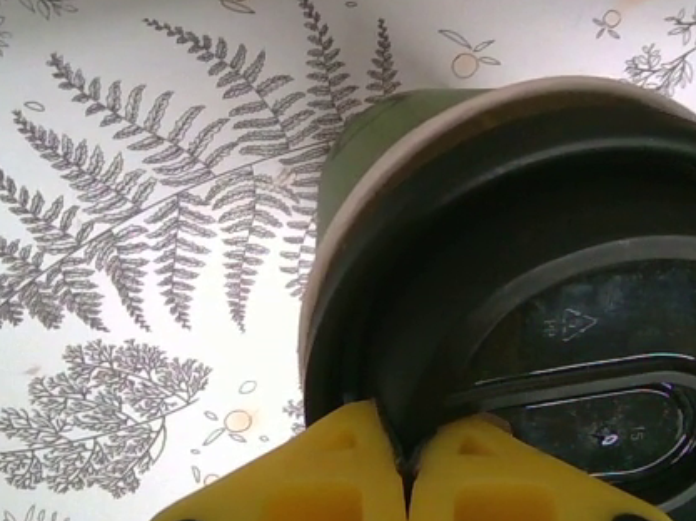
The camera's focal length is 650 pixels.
- the black lid seen at (606, 356) distance to camera: 89 mm
- far object the spot at pixel (90, 114) vs the spot at pixel (464, 284): the spot at pixel (90, 114)
- dist the spot at pixel (531, 401) to the black lid seen at (606, 356): 12 mm
